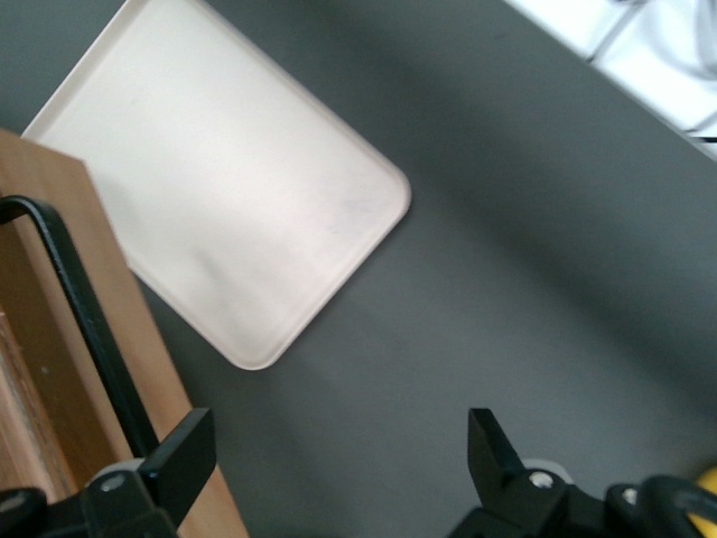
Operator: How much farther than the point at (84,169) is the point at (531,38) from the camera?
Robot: Around 10.5 centimeters, I think.
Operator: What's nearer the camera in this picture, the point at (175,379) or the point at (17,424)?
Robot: It looks like the point at (17,424) is nearer.
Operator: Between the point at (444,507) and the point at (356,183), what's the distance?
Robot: ~35.9 centimeters
